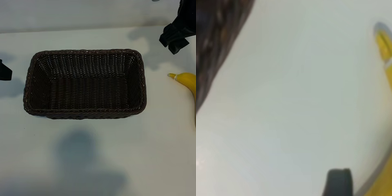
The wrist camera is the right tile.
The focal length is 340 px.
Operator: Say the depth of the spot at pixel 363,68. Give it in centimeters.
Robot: 29 centimeters
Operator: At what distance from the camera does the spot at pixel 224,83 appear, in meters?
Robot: 0.27 meters
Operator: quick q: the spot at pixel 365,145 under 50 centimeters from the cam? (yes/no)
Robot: yes
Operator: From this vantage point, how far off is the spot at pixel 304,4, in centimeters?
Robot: 27 centimeters
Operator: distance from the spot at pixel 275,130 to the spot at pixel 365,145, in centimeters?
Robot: 8 centimeters
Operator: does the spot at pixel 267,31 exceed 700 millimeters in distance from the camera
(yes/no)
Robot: no
